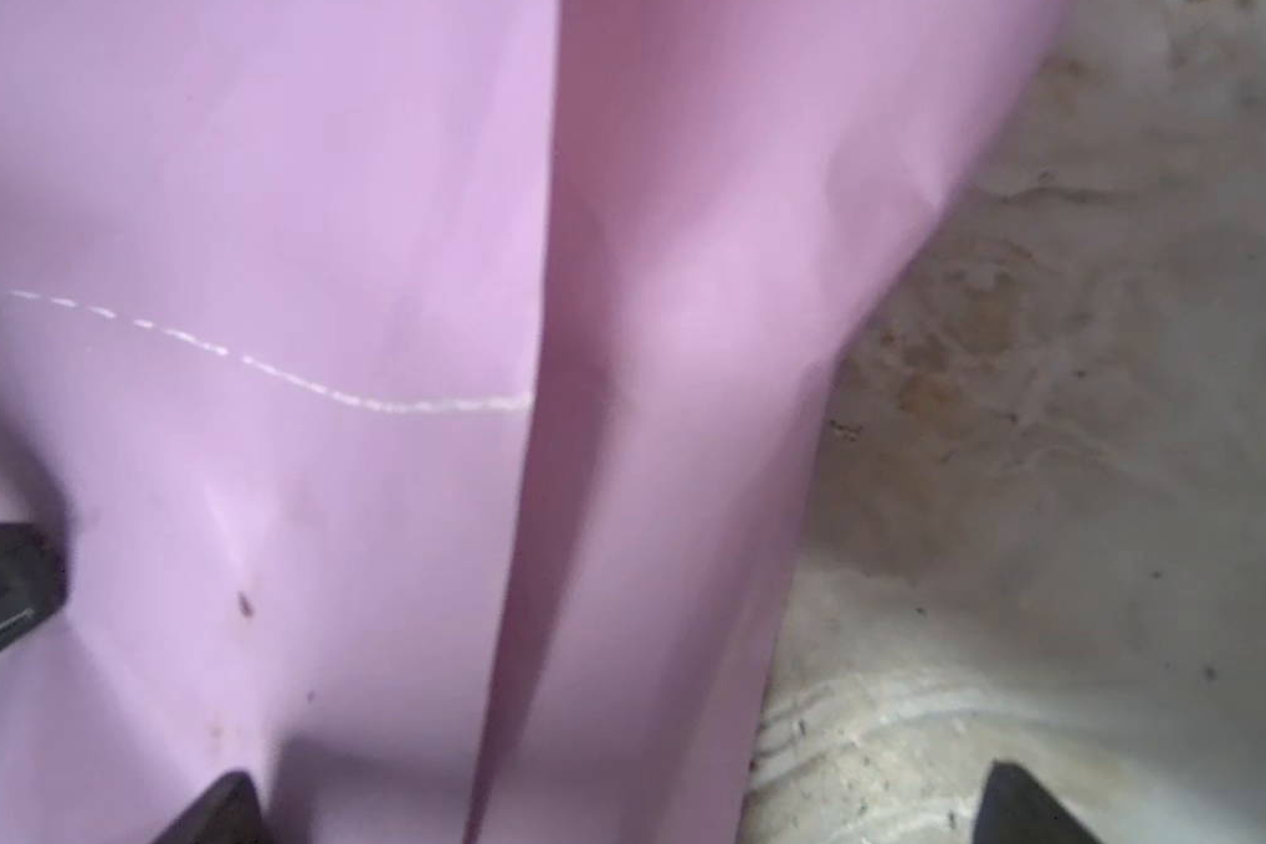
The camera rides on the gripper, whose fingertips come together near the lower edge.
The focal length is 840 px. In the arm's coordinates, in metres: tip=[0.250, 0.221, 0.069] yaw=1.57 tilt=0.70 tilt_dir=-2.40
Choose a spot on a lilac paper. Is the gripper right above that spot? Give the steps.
Lilac paper: pixel (239, 147)
Going straight down, the gripper lands at: (614, 812)
Gap right in the image ≈ -0.023 m
Gap up in the image ≈ 0.066 m
Image right, in the arm's axes = (cos(yaw), sin(yaw)) = (cos(1.57), sin(1.57)) = (0.001, 1.000)
Image up, in the arm's axes = (-sin(yaw), cos(yaw)) = (-1.000, 0.001)
Move = gap right × image right + gap up × image up = -0.023 × (0.001, 1.000) + 0.066 × (-1.000, 0.001) = (-0.066, -0.023) m
Goal = tip + move = (0.250, 0.221) + (-0.066, -0.023) = (0.184, 0.198) m
Distance to move = √((-0.066)² + (-0.023)²) = 0.070 m
Lined up (within 0.02 m)? 0.070 ≥ 0.02, so no
